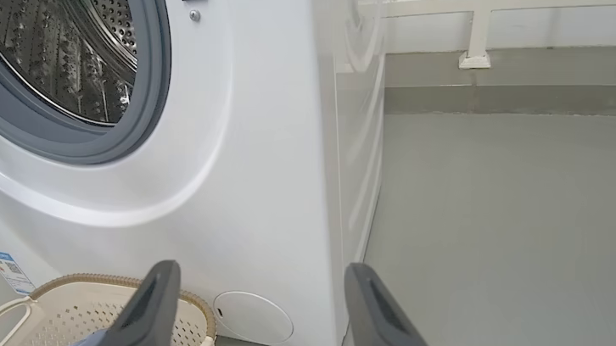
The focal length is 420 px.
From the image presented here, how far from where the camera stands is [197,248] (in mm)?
456

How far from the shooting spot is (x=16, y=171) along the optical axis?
19.18 inches

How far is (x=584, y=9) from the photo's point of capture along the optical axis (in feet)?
3.539

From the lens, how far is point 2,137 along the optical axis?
18.26 inches

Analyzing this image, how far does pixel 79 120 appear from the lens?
0.483m

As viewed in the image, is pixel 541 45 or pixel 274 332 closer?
pixel 274 332

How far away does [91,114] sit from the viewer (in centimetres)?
51.4

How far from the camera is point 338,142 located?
403 millimetres

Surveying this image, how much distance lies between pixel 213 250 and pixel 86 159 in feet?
0.578

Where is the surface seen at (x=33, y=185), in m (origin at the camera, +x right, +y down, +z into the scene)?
(-0.348, 0.014, 0.493)

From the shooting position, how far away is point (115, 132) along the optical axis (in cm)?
40.8

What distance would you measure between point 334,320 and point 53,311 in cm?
37.0

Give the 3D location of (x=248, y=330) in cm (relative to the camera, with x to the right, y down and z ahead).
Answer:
(-7.7, 20.2, 52.4)

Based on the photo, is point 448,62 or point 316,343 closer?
point 316,343

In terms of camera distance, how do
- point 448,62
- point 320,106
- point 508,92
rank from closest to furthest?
point 320,106 → point 508,92 → point 448,62

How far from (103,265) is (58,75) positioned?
0.264 meters

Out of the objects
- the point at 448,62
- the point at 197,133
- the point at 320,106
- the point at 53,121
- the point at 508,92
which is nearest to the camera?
the point at 320,106

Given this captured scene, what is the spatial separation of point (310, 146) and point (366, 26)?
216 mm

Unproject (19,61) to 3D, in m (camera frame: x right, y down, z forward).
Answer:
(-0.368, -0.145, 0.501)

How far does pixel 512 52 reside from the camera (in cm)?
114.5

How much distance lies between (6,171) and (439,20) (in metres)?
1.000

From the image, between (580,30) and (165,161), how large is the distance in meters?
1.093

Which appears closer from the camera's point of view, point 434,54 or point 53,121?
point 53,121
